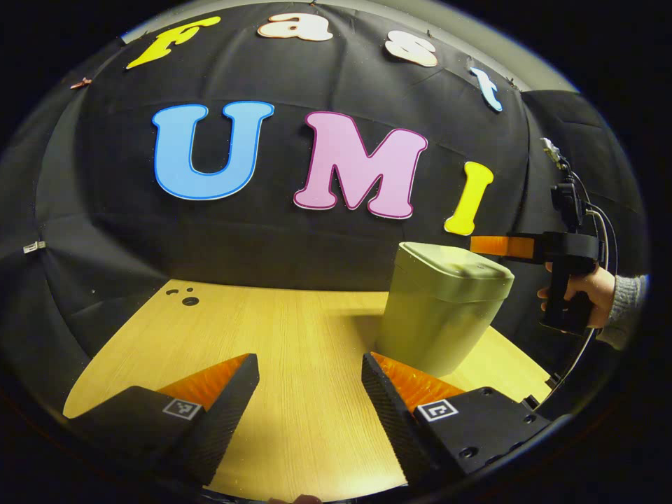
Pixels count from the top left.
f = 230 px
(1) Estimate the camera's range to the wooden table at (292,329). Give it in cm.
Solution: The camera is 53.1 centimeters from the wooden table at (292,329).
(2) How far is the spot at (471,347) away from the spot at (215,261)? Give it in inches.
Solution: Just about 28.5 inches.
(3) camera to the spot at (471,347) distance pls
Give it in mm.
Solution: Roughly 389 millimeters.
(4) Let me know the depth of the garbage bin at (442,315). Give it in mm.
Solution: It's roughly 336 millimeters from the lens.
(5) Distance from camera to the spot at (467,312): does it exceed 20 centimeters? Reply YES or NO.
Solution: YES.
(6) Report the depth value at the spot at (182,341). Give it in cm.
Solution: The camera is 39.0 centimeters from the spot at (182,341).
